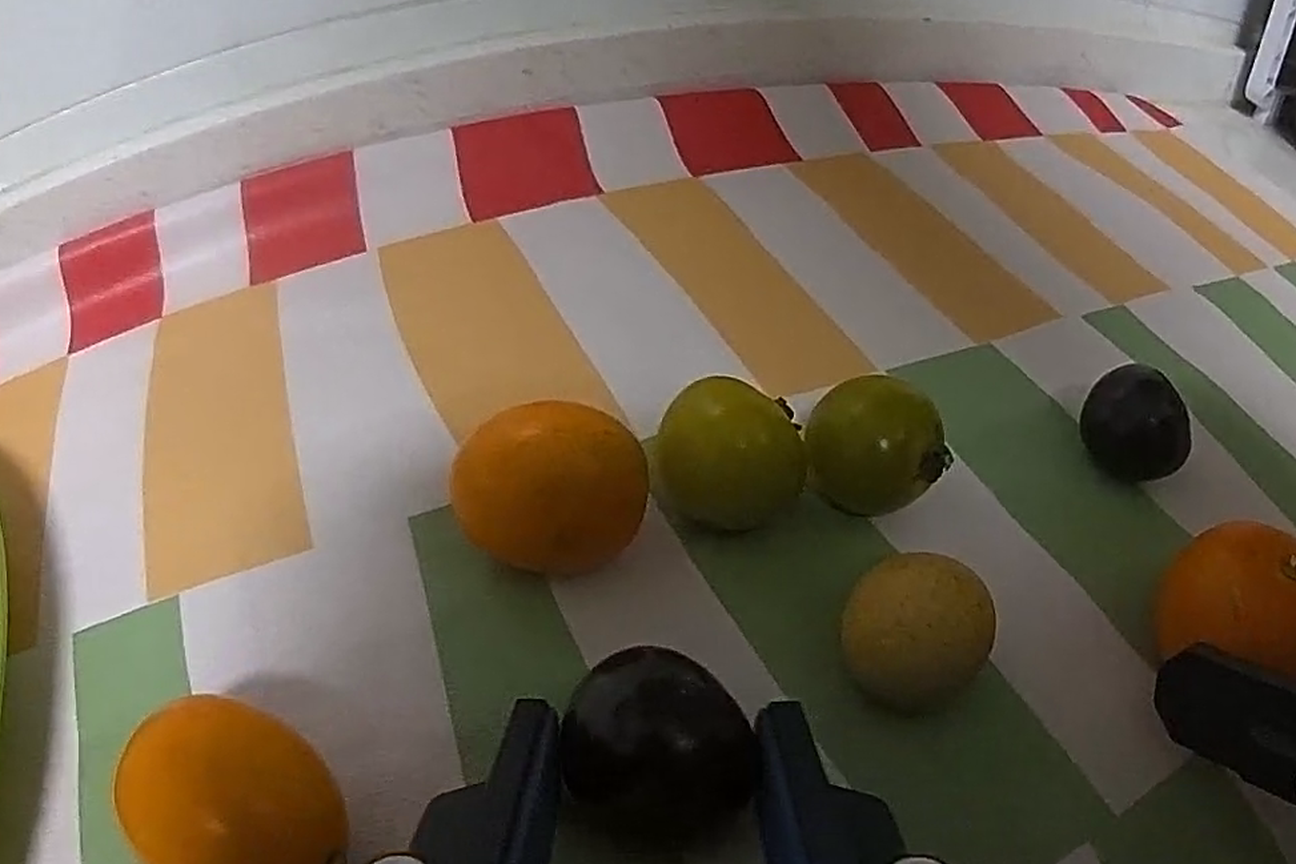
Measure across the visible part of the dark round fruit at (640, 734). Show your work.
Real size ~ 2.9 cm
Edges: (595, 666), (705, 830)
Size in pixels = sqrt((705 - 595)**2 + (830 - 666)**2) = 197 px
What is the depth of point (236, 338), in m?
0.201
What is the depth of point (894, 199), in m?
0.258
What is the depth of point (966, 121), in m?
0.302
